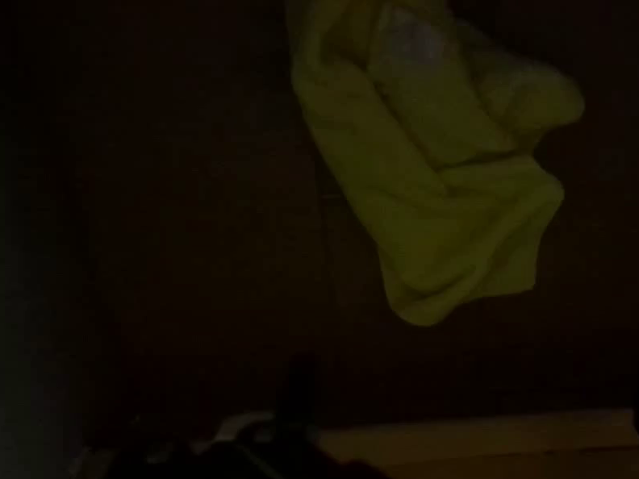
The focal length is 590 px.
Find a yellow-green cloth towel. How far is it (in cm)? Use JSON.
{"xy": [456, 222], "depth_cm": 37.5}
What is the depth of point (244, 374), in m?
0.465
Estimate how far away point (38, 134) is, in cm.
34.6
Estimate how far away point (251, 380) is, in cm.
46.7
